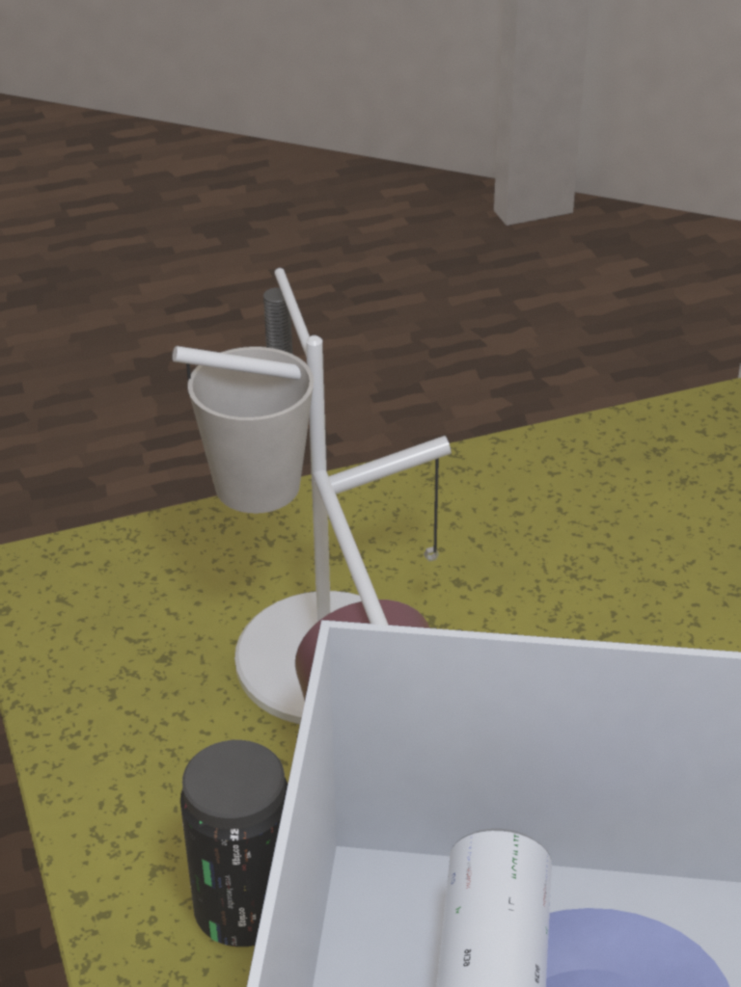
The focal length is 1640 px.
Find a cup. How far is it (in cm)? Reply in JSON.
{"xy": [253, 445], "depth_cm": 109.5}
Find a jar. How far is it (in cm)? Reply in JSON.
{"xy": [232, 836], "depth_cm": 103.3}
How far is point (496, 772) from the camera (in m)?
1.103
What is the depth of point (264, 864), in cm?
105.7
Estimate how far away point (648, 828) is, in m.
1.121
